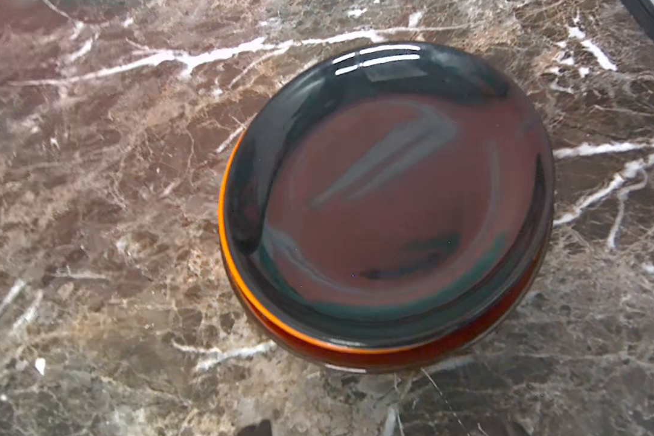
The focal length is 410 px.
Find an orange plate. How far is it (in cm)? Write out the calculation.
Pixel: (239, 275)
Opposite edges: (218, 207), (554, 207)
Apparent span = 554 - 218 = 336 px
Real span ≈ 14.4 cm
Depth = focal length · real span / apparent span = 410 · 14.4 / 336 = 17.6 cm
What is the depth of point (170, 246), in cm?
22.1
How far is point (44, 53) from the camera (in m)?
0.310
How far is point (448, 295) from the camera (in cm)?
15.8
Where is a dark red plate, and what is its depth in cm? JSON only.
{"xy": [333, 357], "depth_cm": 15.9}
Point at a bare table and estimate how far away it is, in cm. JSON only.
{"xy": [51, 157], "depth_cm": 26.2}
